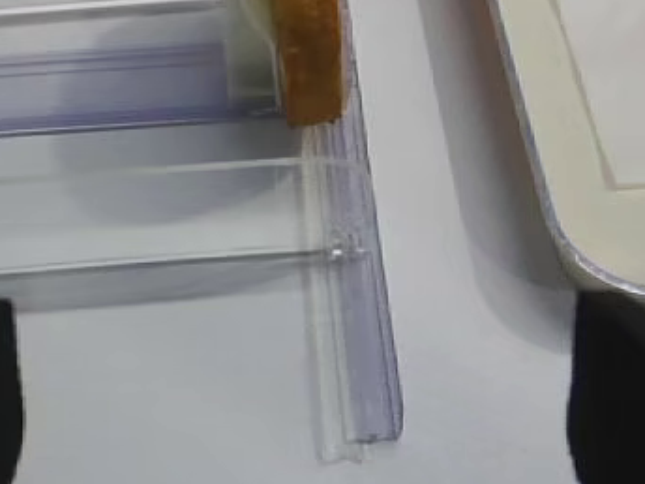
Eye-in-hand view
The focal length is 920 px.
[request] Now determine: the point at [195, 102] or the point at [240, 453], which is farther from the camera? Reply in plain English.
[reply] Of the point at [195, 102] and the point at [240, 453], the more remote from the camera is the point at [195, 102].
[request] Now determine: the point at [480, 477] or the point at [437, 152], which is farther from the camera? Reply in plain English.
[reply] Of the point at [480, 477] and the point at [437, 152], the more remote from the camera is the point at [437, 152].
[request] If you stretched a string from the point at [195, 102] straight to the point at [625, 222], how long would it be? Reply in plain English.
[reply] A string stretched from the point at [195, 102] to the point at [625, 222] would measure 16.1 cm.
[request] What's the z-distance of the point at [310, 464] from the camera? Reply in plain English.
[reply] Measured from the camera, the point at [310, 464] is 28.2 cm away.
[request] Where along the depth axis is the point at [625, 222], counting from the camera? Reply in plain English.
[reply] From where the picture was taken, the point at [625, 222] is about 32.0 cm away.
